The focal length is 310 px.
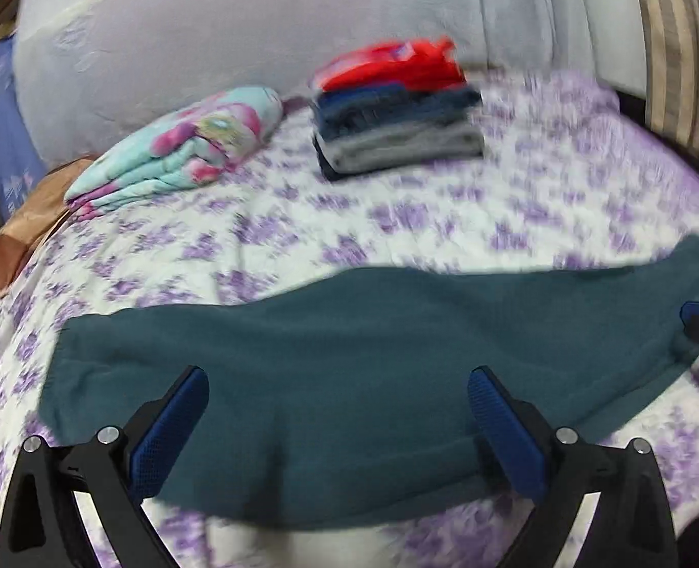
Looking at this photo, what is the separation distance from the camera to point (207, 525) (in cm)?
11.5

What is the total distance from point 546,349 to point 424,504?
11.8cm

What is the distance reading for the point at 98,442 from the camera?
59mm

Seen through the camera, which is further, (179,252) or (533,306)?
(179,252)

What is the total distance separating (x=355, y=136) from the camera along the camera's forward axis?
40.3 cm

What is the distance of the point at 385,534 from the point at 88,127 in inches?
46.30

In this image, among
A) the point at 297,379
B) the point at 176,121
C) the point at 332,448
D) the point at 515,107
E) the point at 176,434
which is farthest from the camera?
the point at 515,107

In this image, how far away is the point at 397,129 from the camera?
403 mm

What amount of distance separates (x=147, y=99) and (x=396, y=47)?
737 mm

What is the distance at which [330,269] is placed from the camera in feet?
0.889

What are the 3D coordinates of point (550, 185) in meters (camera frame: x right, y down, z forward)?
(0.276, -0.133, 0.352)

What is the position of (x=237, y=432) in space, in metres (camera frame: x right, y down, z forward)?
(-0.061, 0.081, 0.151)

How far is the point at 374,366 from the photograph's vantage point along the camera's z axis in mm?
178

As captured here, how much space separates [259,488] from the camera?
0.126 meters

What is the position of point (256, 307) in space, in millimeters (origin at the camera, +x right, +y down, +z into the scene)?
(-68, 17, 221)

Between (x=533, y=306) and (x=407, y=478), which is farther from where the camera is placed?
(x=533, y=306)

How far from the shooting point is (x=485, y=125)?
0.568 m

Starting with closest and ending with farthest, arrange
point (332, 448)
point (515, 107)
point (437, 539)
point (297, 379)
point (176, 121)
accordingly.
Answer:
point (437, 539)
point (332, 448)
point (297, 379)
point (176, 121)
point (515, 107)

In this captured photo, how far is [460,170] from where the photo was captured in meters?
0.403

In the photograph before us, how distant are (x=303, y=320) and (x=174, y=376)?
0.094 meters

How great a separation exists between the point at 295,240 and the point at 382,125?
22.5cm

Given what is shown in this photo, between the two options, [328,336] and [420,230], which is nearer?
[328,336]

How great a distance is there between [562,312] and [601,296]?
43 millimetres
